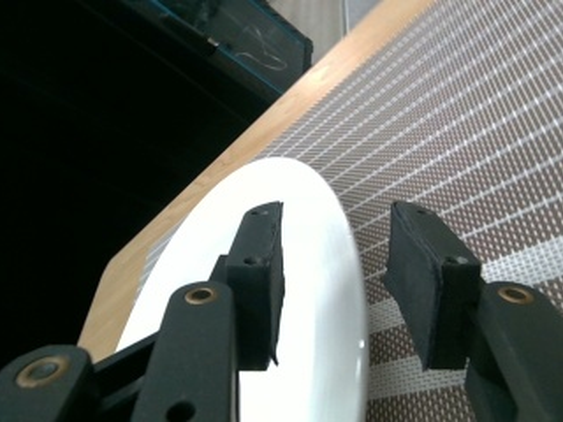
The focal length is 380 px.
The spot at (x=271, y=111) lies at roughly 31.7 cm from the camera.
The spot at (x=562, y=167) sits 11.1 cm from the camera.
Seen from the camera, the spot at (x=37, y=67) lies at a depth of 109.1 cm.
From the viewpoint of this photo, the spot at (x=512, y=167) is 12.4 cm away.
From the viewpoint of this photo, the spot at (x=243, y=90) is 127.0 cm away.
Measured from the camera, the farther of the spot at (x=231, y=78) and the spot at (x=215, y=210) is the spot at (x=231, y=78).
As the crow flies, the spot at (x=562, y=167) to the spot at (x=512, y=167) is 1.5 cm.
